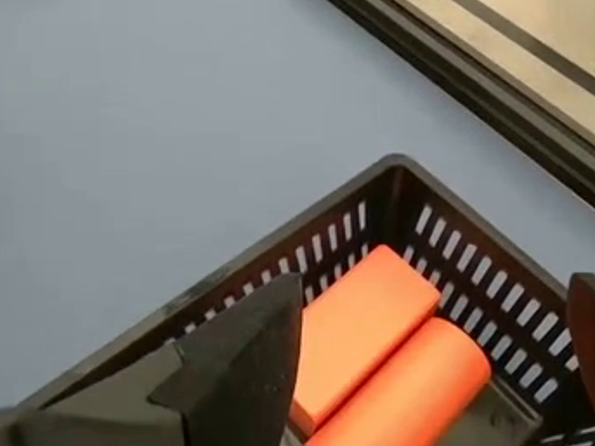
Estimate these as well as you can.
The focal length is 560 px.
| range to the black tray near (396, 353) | 187 millimeters. |
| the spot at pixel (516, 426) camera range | 194 millimeters. |
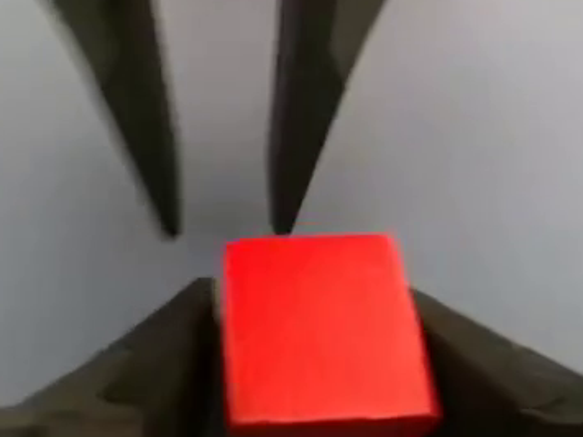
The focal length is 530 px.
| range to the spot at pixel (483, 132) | 155 millimeters. |
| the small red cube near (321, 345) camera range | 80 millimeters. |
